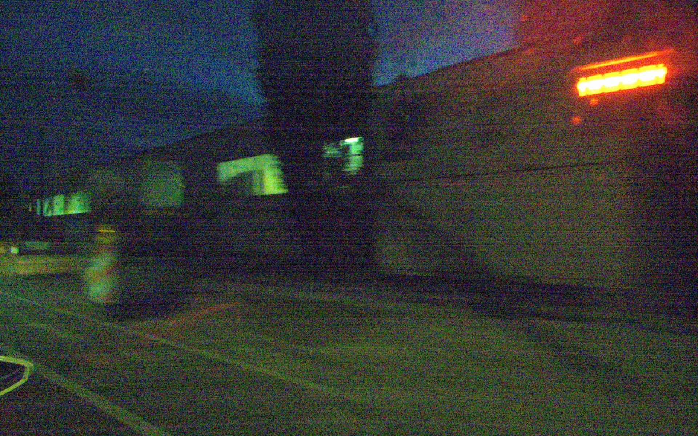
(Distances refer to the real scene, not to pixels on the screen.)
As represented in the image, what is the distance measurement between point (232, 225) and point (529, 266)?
18.1 metres

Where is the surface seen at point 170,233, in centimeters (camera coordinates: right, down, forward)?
(-1066, 48, 2127)

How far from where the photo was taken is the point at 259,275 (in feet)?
38.3

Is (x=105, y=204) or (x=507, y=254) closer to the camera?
(x=507, y=254)

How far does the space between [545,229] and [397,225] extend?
3.74m

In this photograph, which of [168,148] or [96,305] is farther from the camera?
[168,148]

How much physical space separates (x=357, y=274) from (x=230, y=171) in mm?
14348

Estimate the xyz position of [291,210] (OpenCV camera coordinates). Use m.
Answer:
(-2.68, -0.63, 16.41)

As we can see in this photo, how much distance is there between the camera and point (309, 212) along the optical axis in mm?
15705

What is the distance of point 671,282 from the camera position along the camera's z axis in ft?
33.9

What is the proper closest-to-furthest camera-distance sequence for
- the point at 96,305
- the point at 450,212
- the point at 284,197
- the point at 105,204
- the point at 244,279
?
the point at 96,305, the point at 450,212, the point at 244,279, the point at 284,197, the point at 105,204

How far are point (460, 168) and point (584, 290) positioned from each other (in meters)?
4.03

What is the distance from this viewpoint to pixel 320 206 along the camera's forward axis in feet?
51.8

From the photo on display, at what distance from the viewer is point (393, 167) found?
10.4 meters

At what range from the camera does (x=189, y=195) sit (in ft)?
82.7

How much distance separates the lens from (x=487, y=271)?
854 cm

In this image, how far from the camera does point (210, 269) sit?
13.1m

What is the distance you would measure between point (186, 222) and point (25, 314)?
16471 mm

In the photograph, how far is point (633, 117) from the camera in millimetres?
3151

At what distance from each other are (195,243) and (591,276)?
20527mm

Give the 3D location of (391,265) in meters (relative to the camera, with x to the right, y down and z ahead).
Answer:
(1.21, 1.14, 10.37)

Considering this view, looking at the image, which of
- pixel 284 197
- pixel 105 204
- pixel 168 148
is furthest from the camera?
pixel 168 148
